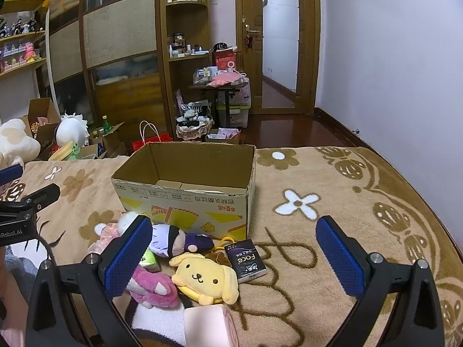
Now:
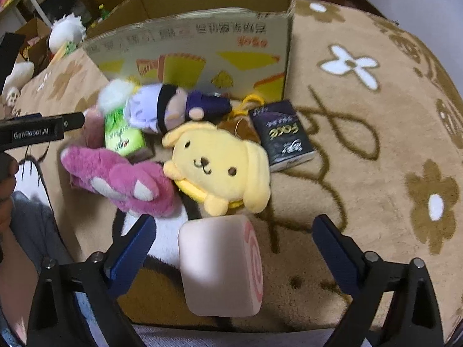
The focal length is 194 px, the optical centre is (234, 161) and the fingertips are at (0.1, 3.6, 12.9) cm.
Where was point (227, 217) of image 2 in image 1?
[213, 305]
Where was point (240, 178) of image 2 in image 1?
[220, 285]
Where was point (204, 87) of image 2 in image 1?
[196, 230]
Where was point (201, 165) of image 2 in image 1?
[197, 278]
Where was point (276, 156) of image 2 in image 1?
[242, 273]
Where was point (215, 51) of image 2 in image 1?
[204, 211]
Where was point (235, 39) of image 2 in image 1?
[216, 206]
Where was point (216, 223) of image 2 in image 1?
[207, 307]
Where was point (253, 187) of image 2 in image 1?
[227, 290]
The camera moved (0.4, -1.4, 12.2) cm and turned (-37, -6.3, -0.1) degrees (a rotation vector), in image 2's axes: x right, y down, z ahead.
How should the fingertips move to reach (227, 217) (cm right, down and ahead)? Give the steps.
Match in image 1: (213, 305)
Lens distortion: too large to triangulate
Estimated depth ≈ 13.1 cm
Right of the camera = (x - centre x) * depth / focal length = (227 - 234) * 13.1 / 194 = -0.5 cm
Down from the camera = (y - centre y) * depth / focal length = (217 - 161) * 13.1 / 194 = 3.8 cm
Offset = (right, down, depth) - fingertips = (-0.5, 3.8, 13.1) - (0.1, 3.6, 12.9) = (-0.6, 0.2, 0.2) cm
If I closed now, would that point be between the fingertips? yes
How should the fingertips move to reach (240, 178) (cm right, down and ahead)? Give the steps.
Match in image 1: (220, 285)
Lens distortion: too large to triangulate
Estimated depth ≈ 14.3 cm
Right of the camera = (x - centre x) * depth / focal length = (240 - 234) * 14.3 / 194 = 0.4 cm
Down from the camera = (y - centre y) * depth / focal length = (178 - 161) * 14.3 / 194 = 1.3 cm
Offset = (right, down, depth) - fingertips = (0.4, 1.3, 14.3) - (0.1, 3.6, 12.9) = (0.3, -2.3, 1.4) cm
If I closed now, would that point be between the fingertips? no
